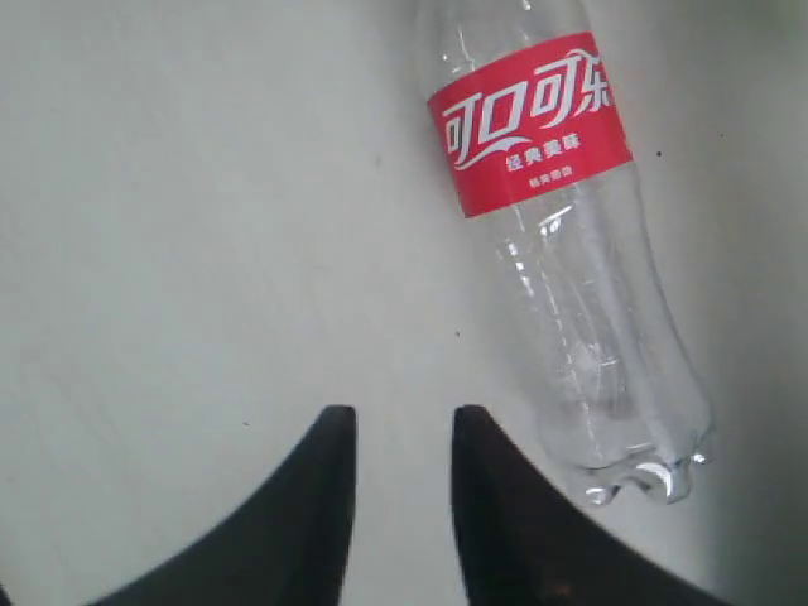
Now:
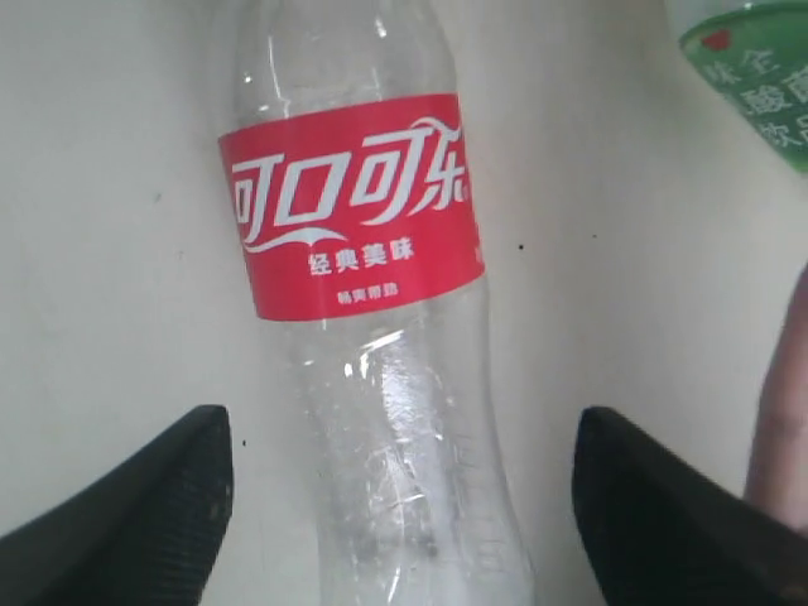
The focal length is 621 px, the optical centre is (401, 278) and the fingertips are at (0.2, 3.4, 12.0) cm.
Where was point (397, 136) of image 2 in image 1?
[557, 64]
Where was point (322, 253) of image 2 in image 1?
[515, 154]
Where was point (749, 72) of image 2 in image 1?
out of view
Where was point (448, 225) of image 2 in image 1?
[602, 122]
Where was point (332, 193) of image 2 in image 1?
[518, 111]
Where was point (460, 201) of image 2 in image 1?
[607, 105]
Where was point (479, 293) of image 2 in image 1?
[631, 175]
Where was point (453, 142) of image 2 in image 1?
[596, 64]
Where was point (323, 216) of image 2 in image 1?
[513, 128]
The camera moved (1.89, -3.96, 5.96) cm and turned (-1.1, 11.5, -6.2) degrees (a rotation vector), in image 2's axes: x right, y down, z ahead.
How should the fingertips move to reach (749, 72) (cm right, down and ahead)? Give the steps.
In image 1: out of view, so can't triangulate
Depth ≈ 16.5 cm
Right of the camera ≈ 9.1 cm
Down from the camera ≈ -5.4 cm
Offset = (right, down, depth) − fingertips = (9.1, -5.4, 16.5) − (0.2, 3.4, 12.0) = (8.9, -8.8, 4.5) cm
Would the fingertips close on that exact spot? no
